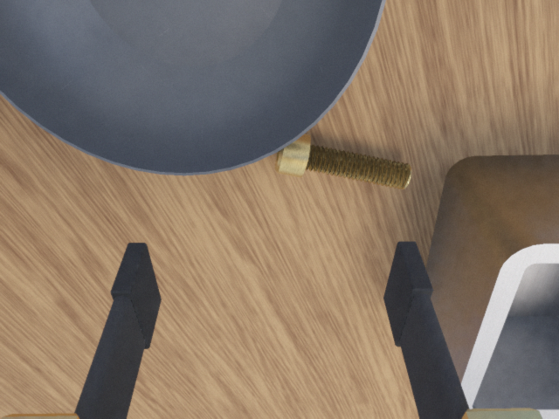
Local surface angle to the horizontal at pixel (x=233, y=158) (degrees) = 86
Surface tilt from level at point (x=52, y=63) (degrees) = 49
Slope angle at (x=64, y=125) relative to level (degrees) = 85
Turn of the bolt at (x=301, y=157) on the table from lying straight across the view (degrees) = 12
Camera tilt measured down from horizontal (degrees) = 56
